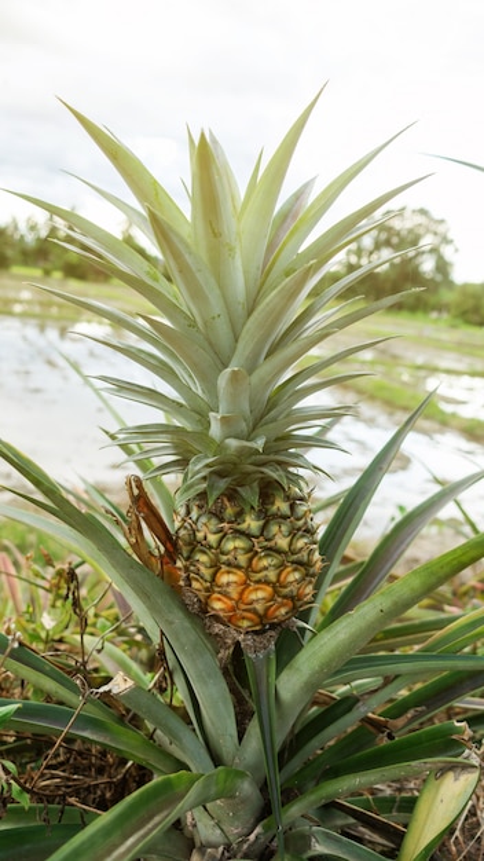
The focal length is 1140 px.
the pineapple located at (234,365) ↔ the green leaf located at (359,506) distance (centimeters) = 19
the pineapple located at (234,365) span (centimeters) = 34
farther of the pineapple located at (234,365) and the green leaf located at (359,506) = green leaf
